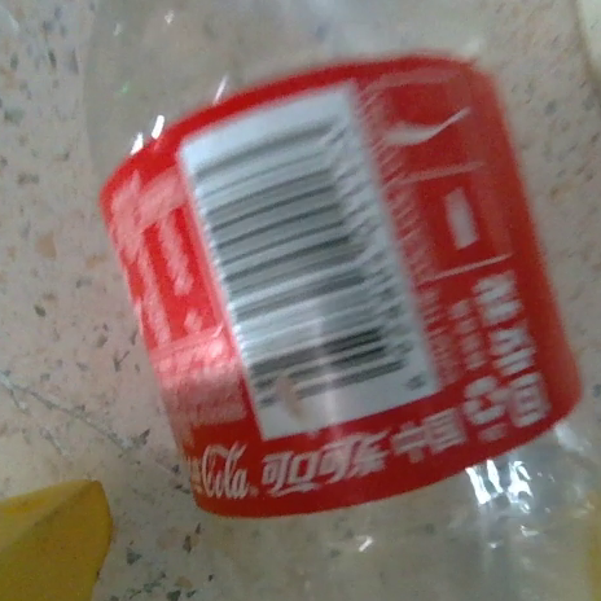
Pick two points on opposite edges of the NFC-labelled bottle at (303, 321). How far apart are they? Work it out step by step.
Physical span ~ 5.1 cm
Opposite edges: (150, 356), (543, 268)
Span in the image = sqrt((543 - 150)**2 + (356 - 268)**2) = 403 px
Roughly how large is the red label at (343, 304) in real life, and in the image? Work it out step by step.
Physical span ~ 4.4 cm
Opposite edges: (279, 82), (398, 493)
Span in the image = sqrt((398 - 279)**2 + (493 - 82)**2) = 428 px
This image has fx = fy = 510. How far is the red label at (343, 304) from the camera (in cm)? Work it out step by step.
Depth = focal length * physical span / span in the image = 510 * 4.4 / 428 = 5.2 cm
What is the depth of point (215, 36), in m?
0.113
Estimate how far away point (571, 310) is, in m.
0.126
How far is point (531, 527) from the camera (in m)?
0.119
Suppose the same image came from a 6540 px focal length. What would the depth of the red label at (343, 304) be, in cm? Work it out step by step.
Depth = focal length * physical span / span in the image = 6540 * 4.4 / 428 = 67.2 cm
